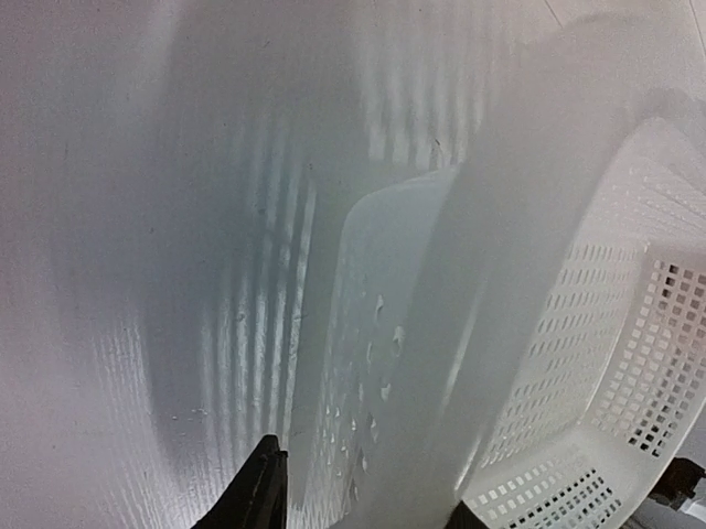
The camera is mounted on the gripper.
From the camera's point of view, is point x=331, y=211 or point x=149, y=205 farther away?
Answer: Point x=331, y=211
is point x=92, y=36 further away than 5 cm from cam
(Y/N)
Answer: Y
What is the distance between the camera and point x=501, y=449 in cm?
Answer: Roughly 22.0 cm
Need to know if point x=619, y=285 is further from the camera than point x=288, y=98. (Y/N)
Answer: Y
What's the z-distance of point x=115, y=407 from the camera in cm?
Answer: Roughly 12.0 cm
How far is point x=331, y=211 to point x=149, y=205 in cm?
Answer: Roughly 6.2 cm
